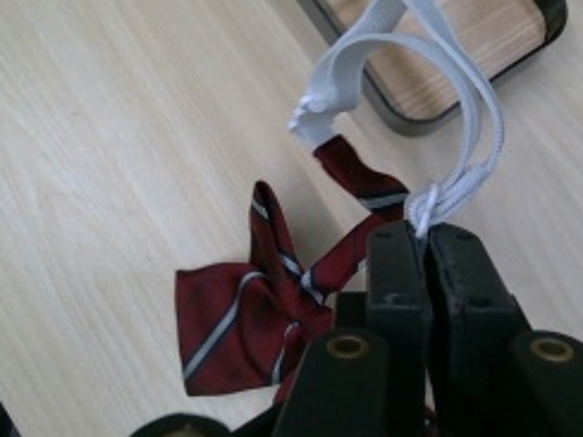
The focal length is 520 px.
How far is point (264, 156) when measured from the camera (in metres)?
0.267

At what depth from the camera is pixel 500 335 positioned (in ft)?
0.233

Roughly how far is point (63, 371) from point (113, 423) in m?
0.035

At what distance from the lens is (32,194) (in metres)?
0.278

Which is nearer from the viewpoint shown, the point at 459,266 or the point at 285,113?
the point at 459,266

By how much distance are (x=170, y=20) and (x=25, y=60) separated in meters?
0.076

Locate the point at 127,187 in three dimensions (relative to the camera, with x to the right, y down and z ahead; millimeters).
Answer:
(-80, -15, 273)

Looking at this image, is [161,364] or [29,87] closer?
[161,364]

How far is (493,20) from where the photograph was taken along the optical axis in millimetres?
249

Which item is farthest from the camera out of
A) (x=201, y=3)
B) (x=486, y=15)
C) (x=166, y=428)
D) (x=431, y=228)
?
(x=201, y=3)

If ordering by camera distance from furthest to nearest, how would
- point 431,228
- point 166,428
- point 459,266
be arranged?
point 431,228
point 459,266
point 166,428

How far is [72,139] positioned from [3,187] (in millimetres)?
41

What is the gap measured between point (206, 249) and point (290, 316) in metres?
0.057

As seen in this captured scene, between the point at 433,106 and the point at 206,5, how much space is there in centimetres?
12.8

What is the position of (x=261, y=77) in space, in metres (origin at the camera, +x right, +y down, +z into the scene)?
(-0.014, -0.072, 0.270)

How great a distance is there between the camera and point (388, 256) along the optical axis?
0.297 feet

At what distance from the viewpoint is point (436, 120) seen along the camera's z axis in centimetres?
23.8

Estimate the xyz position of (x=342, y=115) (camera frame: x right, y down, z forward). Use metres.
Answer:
(0.027, -0.052, 0.264)

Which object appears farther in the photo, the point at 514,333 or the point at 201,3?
the point at 201,3

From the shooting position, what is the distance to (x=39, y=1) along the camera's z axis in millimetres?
287

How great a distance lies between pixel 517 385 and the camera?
6.4cm

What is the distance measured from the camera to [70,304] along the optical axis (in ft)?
0.888

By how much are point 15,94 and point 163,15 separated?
3.31 inches
